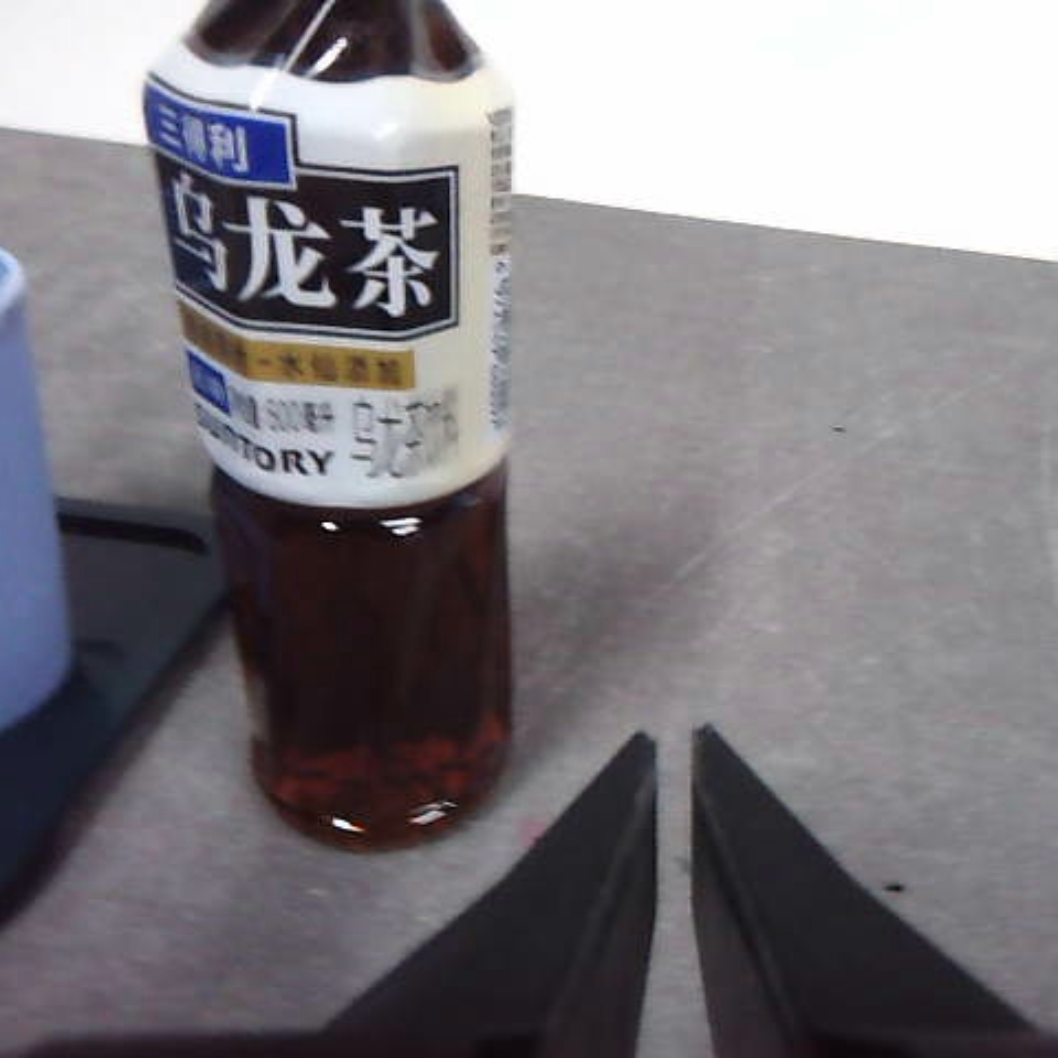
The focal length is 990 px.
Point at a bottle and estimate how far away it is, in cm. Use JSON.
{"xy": [331, 133], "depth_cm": 15.4}
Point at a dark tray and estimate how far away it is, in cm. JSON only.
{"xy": [139, 567], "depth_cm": 31.3}
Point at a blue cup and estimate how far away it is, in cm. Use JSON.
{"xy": [7, 618], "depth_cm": 23.9}
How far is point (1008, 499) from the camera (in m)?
0.417
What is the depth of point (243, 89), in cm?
15.2
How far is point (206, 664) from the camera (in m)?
0.285
